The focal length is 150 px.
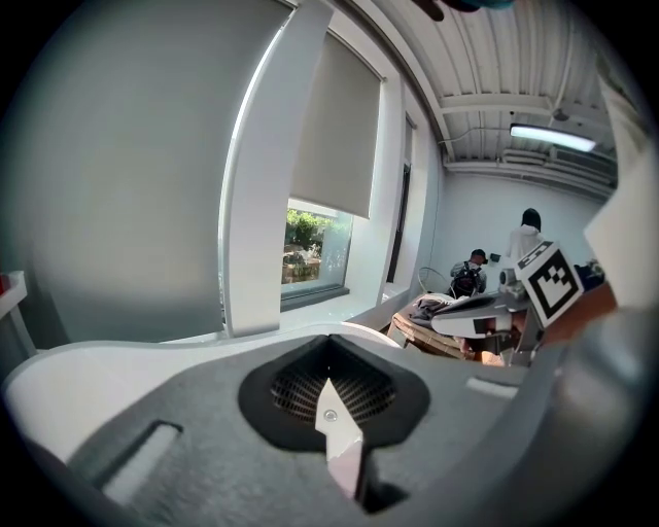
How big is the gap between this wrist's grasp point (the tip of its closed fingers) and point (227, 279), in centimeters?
51.7

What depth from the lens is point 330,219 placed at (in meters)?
1.214

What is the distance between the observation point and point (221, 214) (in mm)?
536

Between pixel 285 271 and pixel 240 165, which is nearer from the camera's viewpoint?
pixel 240 165

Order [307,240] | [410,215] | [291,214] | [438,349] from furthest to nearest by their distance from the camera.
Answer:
[410,215] → [307,240] → [291,214] → [438,349]

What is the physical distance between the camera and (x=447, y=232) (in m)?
2.604

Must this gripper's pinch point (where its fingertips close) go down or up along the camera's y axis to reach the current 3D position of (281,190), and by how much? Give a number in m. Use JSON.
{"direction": "up", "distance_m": 0.303}

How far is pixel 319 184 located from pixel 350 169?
30.7 cm

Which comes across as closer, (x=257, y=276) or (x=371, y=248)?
(x=257, y=276)

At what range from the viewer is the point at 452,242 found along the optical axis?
254.2cm

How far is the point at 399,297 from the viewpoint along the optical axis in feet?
5.242

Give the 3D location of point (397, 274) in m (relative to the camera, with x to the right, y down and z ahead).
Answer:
(0.874, 0.198, 1.917)

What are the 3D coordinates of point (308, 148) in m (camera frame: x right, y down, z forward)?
(-0.117, -0.586, 0.720)

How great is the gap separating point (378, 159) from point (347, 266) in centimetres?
96.4

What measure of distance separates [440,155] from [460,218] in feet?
4.033

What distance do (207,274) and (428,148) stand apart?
246.9 cm

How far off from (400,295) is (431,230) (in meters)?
1.239

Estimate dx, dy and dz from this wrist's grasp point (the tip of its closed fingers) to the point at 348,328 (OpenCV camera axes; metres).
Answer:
(0.083, 0.302, 0.638)

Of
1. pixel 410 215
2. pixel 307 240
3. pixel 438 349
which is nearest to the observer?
pixel 438 349

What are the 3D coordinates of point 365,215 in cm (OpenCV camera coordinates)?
(26.9, -34.0, 117.3)

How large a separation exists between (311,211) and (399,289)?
4.347 ft

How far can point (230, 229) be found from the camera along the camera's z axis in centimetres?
44.0

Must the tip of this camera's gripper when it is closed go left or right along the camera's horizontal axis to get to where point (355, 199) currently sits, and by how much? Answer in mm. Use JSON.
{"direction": "right", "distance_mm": 172}

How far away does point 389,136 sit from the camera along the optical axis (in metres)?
1.022

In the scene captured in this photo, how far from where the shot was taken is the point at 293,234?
102.1 cm

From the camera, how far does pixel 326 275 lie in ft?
4.374
